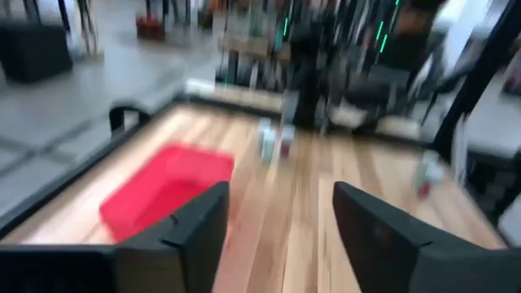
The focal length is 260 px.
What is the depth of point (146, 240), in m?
0.060
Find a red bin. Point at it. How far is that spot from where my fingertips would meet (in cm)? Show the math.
Where the fingertips would meet: pixel (286, 194), depth: about 11.0 cm
Red bin: pixel (164, 190), depth: about 46.8 cm
Forward = object depth - fingertip depth = 46.8 - 11.0 = 35.8 cm
Right of the fingertips: about -18.5 cm
Down from the fingertips: about 5.5 cm
Straight-line distance = sqrt(forward^2 + right^2 + down^2) = sqrt(35.8^2 + (-18.5)^2 + 5.5^2) = 40.7 cm
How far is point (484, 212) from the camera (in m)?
0.520
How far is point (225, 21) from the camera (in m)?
4.835
